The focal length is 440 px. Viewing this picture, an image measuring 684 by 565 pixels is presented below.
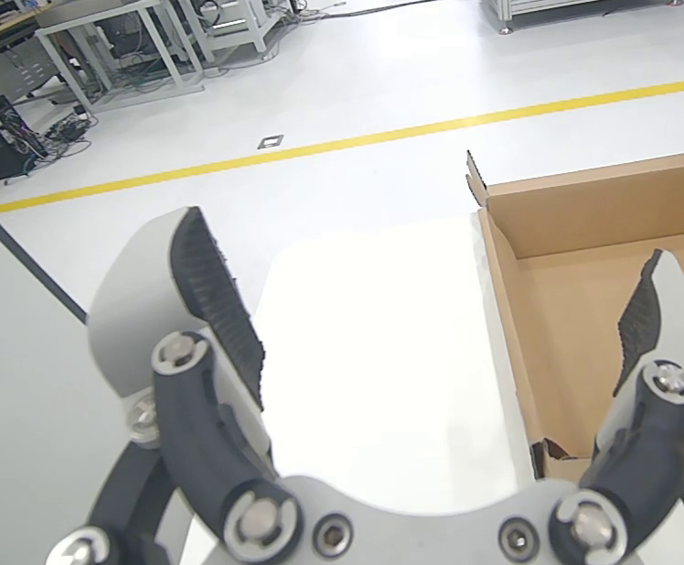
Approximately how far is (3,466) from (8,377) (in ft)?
0.290

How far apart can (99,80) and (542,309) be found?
4343 millimetres

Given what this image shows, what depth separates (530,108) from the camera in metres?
1.867

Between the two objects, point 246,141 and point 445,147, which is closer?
point 445,147

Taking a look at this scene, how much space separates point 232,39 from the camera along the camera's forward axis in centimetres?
340.1

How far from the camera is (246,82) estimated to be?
9.959 ft

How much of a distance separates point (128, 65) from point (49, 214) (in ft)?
6.841

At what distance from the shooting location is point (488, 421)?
1.027 feet

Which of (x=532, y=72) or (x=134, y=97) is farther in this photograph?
(x=134, y=97)

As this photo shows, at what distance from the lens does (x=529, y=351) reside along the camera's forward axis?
275 millimetres

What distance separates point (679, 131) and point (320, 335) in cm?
182.2

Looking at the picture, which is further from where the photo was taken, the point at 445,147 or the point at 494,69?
the point at 494,69

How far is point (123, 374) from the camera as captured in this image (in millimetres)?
89

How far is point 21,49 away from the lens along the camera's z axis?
3515 mm

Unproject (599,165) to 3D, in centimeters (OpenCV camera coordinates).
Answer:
(96.5, -43.4, 147.7)

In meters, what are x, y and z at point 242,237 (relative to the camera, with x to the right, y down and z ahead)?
(-0.387, -0.179, 1.809)

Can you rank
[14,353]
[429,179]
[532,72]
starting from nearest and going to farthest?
[14,353] < [429,179] < [532,72]

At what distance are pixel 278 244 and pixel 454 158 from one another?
802 millimetres

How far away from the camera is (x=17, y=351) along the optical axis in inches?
21.04

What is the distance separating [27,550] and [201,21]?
12.312 feet

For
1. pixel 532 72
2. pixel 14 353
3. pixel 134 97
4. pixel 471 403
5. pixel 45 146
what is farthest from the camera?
pixel 134 97

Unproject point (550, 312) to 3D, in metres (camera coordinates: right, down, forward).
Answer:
(0.172, 0.027, 0.344)

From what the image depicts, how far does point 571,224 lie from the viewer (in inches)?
14.56
